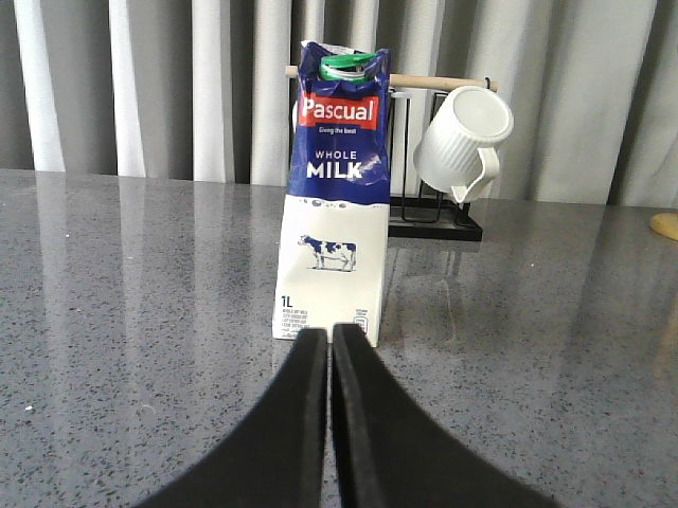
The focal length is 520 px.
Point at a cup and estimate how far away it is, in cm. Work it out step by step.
Location: (456, 153)
Endpoints: (439, 189), (496, 94)
Size in the image = √((496 - 439)² + (189 - 94)²) = 111 px
True size ≈ 11.5 cm
Distance = focal length × true size / size in the image = 520 × 11.5 / 111 = 53.9 cm
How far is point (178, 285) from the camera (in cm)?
43.9
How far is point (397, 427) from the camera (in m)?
0.074
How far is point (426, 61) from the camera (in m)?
0.698
